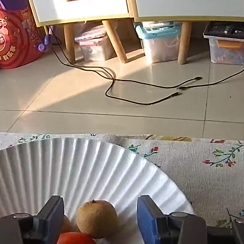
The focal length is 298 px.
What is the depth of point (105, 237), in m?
0.175
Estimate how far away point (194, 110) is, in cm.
80.9
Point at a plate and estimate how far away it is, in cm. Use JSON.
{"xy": [62, 169], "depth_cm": 21.7}
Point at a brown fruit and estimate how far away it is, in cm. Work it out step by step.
Position in the image: (96, 218)
Opposite edges: (76, 224), (117, 215)
Span in the image = sqrt((117 - 76)^2 + (224 - 215)^2) = 42 px
Real span ≈ 2.5 cm
Distance from the camera = focal length * real span / span in the image = 298 * 2.5 / 42 = 17.7 cm
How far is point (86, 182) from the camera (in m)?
0.205
